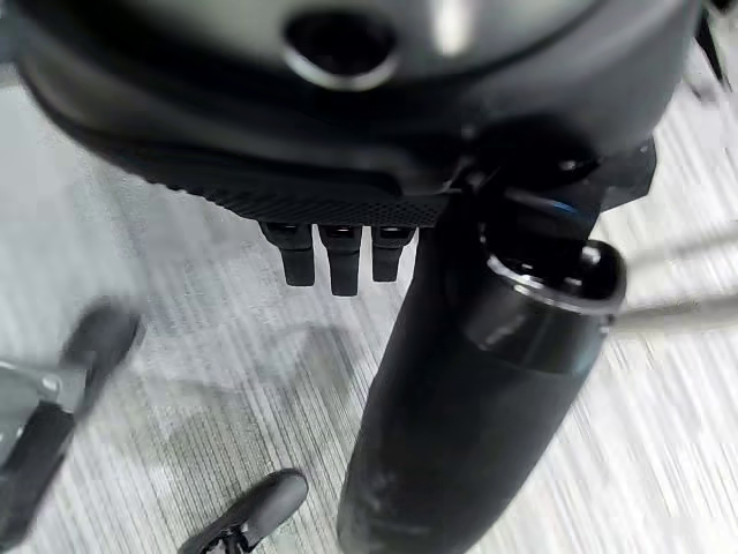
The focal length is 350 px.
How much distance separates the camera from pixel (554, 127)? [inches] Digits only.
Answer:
2.0
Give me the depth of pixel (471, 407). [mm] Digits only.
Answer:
71
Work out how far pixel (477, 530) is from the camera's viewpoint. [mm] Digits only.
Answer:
88
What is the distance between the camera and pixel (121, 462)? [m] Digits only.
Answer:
0.528
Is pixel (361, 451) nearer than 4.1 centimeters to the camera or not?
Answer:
no
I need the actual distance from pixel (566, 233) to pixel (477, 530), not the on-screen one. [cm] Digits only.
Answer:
7.6
